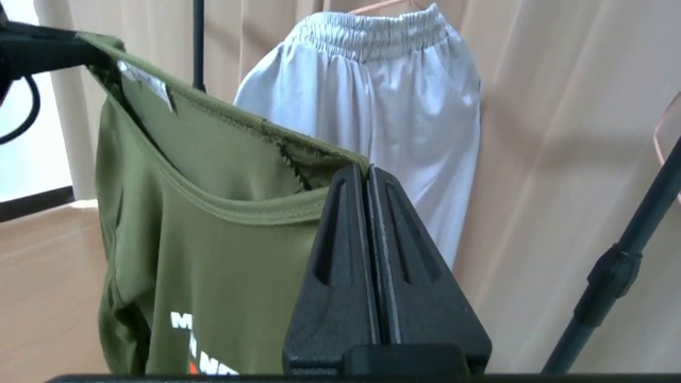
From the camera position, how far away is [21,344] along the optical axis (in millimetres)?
1066

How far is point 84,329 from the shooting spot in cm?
111.0

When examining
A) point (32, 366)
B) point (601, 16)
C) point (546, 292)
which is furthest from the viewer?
point (32, 366)

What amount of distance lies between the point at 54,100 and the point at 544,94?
4.414 ft

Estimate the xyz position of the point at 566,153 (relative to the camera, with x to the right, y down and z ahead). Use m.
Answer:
(0.377, -0.069, 0.573)

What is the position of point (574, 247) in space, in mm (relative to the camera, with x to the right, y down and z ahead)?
(427, 95, 630)

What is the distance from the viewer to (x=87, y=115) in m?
1.141

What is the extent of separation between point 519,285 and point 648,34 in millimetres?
474

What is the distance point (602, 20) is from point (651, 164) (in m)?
0.229

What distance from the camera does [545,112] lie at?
0.563m

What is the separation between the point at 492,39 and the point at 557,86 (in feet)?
0.410

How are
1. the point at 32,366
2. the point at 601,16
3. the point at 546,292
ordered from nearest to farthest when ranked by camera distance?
the point at 601,16, the point at 546,292, the point at 32,366

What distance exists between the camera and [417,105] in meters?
0.443

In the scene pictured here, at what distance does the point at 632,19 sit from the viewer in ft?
1.536

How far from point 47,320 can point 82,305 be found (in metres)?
0.097

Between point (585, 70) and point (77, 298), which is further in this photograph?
point (77, 298)

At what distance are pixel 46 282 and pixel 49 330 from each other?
0.234 m

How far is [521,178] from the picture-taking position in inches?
24.53

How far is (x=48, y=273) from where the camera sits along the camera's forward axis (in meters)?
1.279

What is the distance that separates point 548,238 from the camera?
2.117 feet

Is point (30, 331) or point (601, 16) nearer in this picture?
point (601, 16)

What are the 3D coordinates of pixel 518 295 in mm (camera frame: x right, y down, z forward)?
(374, 208, 723)

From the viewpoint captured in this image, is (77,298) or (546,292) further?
(77,298)
